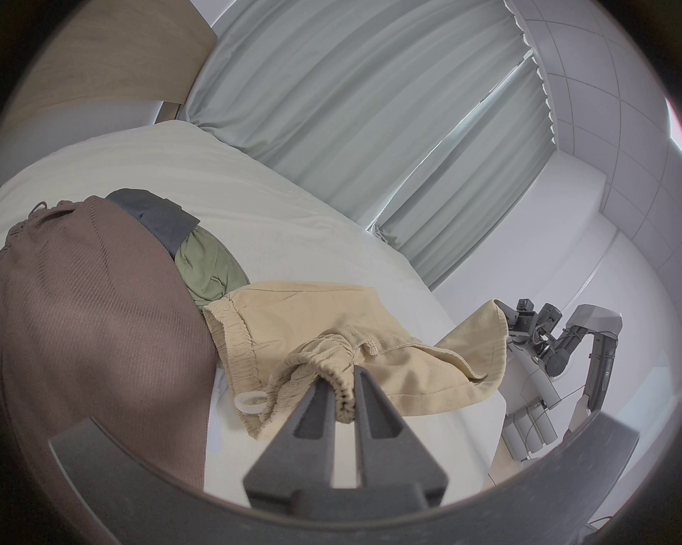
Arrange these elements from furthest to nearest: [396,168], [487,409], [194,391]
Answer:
[396,168] > [487,409] > [194,391]

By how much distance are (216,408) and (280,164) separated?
45.25 inches

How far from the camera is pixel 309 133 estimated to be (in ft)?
2.876

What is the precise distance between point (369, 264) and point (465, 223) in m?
1.485

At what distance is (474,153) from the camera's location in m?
1.100

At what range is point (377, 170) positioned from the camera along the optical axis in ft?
3.686

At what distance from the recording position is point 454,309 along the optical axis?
1.995 m

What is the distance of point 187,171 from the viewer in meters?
0.345

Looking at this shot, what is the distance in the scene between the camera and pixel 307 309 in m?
0.309

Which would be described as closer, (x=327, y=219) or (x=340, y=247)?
(x=340, y=247)

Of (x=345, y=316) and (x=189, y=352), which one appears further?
(x=345, y=316)

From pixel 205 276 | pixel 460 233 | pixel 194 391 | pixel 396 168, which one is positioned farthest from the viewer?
pixel 460 233

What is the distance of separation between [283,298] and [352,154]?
1.076 metres

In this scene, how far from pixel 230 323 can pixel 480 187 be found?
2022mm

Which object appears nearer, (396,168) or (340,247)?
(340,247)

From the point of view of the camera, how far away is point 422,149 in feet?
3.469

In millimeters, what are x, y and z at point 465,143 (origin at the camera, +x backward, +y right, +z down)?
(-1042, 946, -984)

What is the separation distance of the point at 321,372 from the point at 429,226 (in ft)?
5.755

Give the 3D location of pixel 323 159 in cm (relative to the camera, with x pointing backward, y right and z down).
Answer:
(-100.0, -10.3, -68.7)

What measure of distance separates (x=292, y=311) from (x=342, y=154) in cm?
106.9

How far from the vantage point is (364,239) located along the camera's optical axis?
3.581 feet

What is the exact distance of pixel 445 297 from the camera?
2.074 meters

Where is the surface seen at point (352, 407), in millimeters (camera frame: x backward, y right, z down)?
(-65, 5, 55)
